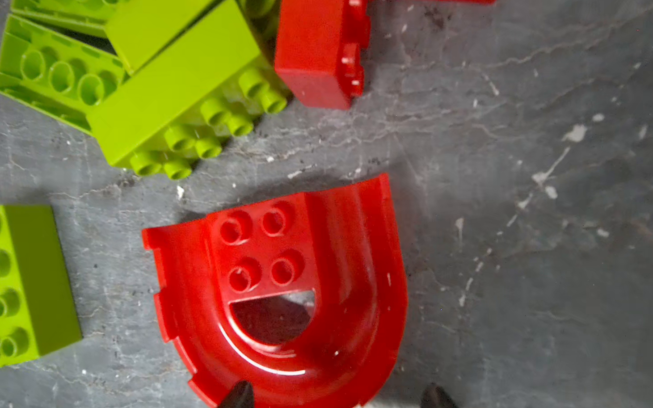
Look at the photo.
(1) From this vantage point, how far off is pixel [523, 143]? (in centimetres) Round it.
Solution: 10
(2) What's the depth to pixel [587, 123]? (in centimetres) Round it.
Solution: 10
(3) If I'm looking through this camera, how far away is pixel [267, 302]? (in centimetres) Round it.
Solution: 12
